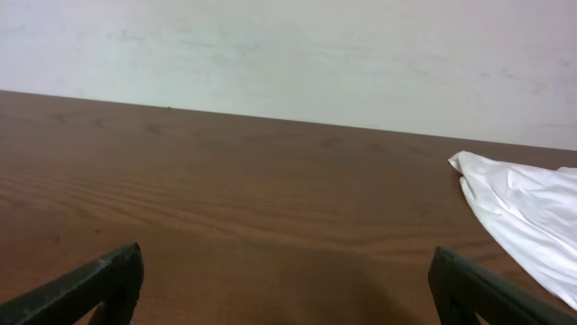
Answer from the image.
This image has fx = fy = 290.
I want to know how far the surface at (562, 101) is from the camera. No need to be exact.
53 centimeters.
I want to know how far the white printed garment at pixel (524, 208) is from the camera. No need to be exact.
38 centimeters.
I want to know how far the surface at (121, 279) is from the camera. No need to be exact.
8 centimeters.
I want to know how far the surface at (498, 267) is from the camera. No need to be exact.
31 centimeters.
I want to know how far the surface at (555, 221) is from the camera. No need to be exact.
37 centimeters.
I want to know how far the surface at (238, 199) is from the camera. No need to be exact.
39 centimeters.
